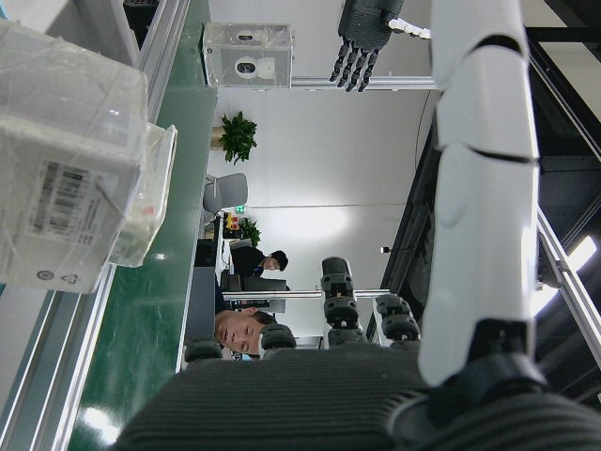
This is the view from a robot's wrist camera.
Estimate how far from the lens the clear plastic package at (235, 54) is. 923 mm.
